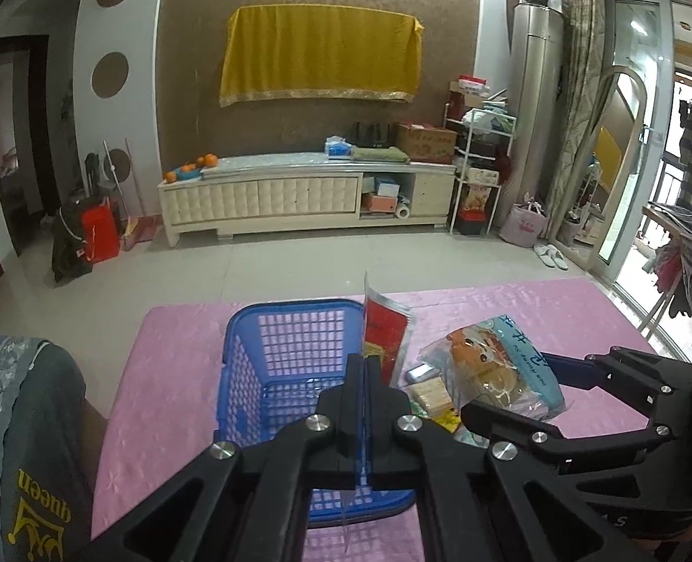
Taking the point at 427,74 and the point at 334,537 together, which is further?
the point at 427,74

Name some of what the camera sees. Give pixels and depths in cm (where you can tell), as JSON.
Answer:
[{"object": "blue mesh basket", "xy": [277, 346]}, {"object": "white TV cabinet", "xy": [307, 197], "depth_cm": 160.0}]

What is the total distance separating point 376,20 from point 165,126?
56.19 inches

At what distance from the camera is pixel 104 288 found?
4.046 ft

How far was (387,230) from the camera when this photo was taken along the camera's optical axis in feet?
5.951

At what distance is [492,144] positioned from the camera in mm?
1562

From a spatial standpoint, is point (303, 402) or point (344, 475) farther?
point (303, 402)

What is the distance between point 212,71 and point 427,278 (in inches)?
67.36

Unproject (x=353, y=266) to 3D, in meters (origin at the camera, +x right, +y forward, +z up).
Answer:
(0.036, 1.488, 0.069)

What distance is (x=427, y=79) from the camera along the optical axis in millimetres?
1600

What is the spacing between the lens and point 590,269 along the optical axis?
160.6 centimetres

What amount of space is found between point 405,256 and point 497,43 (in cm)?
169.8

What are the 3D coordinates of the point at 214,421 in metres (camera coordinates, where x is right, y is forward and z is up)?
(-0.183, 0.358, -0.192)

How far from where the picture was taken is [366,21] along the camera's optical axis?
127.9cm

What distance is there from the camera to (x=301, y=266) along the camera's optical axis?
1464 millimetres

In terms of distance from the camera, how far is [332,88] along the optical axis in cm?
150.3

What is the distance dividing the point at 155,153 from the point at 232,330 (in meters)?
1.822

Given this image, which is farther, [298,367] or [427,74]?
[427,74]
